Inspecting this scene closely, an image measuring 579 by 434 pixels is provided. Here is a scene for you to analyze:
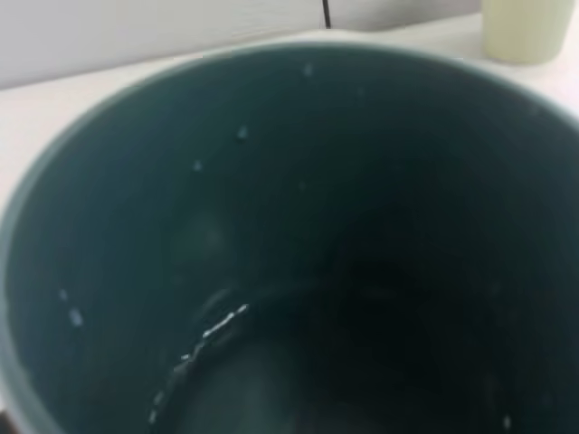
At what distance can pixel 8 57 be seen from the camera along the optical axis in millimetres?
445

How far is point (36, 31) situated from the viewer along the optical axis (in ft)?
1.43

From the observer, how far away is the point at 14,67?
0.45m

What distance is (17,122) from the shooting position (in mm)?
378

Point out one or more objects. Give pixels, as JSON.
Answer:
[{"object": "teal-green tumbler", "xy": [289, 270]}]

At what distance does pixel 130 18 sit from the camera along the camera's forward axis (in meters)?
0.43

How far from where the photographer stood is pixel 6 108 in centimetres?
39.8

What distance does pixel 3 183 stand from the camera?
320mm

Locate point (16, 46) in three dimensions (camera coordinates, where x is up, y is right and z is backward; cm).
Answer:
(13.9, -22.2, -44.2)

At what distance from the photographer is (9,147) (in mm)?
352
